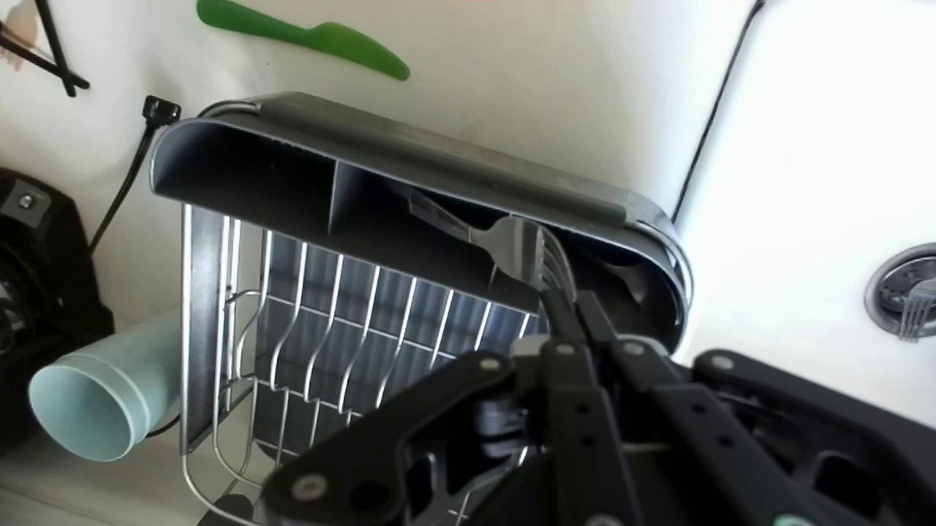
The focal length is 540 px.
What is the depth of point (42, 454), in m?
0.564
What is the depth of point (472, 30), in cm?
38.6
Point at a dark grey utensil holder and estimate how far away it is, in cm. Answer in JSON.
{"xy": [341, 194], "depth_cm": 29.9}
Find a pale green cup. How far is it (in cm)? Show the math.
Pixel: (95, 401)
Edges: (96, 341), (140, 442)
Apparent size = √((140 - 96)² + (442 - 341)²) = 110 px
Real size ≈ 8.5 cm
Distance = focal length × real size / apparent size = 540 × 8.5 / 110 = 41.7 cm
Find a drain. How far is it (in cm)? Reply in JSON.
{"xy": [893, 289], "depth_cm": 57.6}
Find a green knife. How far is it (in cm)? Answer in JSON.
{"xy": [308, 37], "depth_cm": 41.2}
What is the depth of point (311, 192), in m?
0.333
